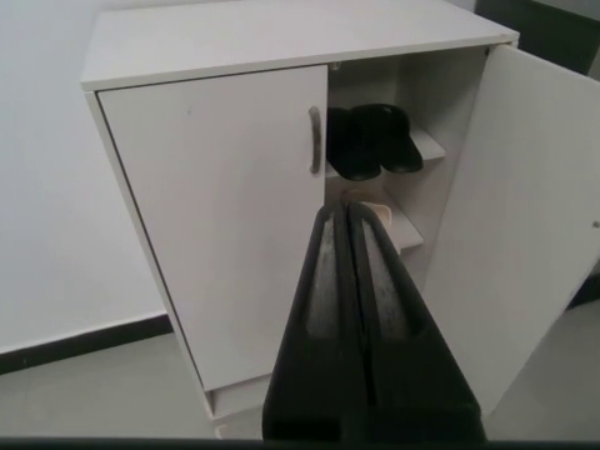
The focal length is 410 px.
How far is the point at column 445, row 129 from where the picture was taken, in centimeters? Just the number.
58.2
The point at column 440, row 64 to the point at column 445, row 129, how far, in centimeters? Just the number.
8.8
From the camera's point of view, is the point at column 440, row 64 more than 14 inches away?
Yes.
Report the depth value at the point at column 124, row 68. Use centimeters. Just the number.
34.8
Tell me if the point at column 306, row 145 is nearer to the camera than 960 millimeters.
Yes.
